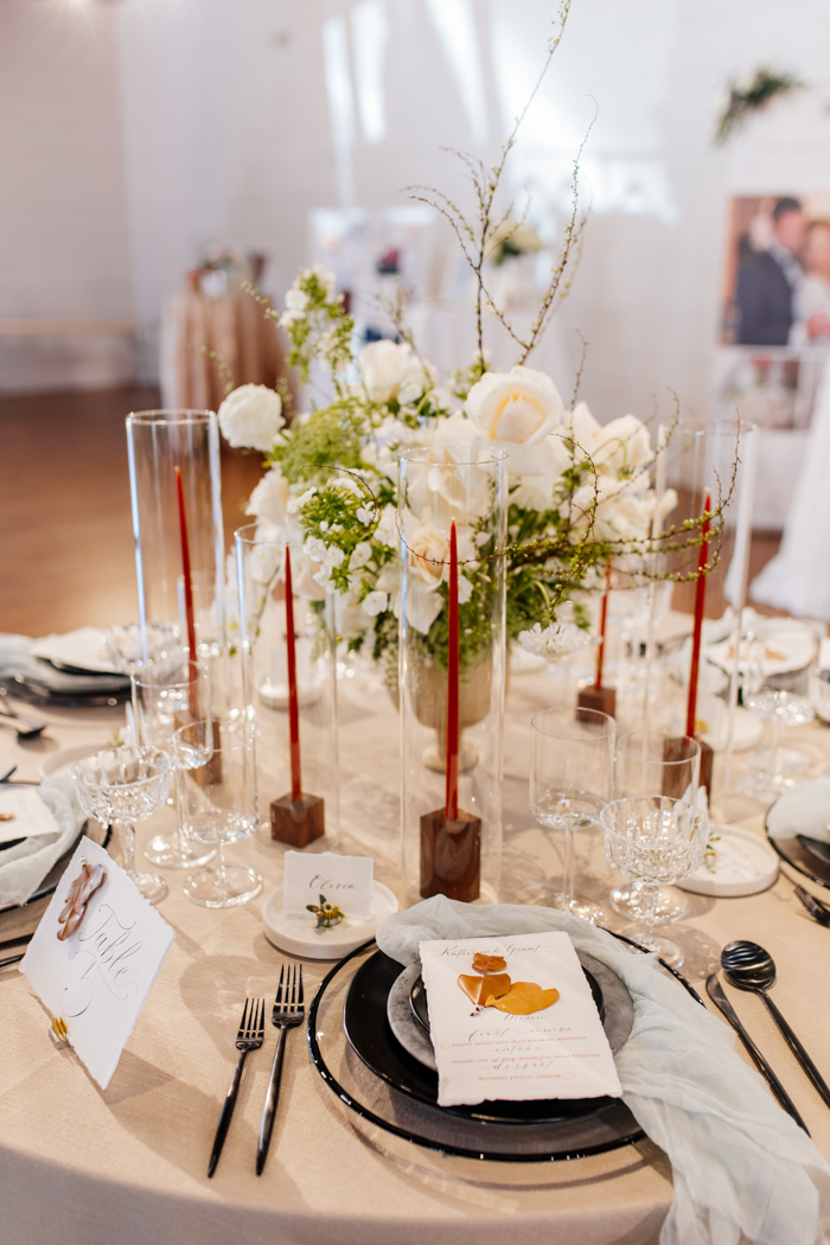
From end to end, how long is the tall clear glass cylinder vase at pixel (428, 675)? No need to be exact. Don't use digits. forty centimetres
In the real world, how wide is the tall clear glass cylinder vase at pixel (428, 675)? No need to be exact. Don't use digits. nine centimetres
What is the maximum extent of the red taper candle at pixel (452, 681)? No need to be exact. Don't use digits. twenty-six centimetres
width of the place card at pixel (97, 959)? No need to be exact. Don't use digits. eleven centimetres
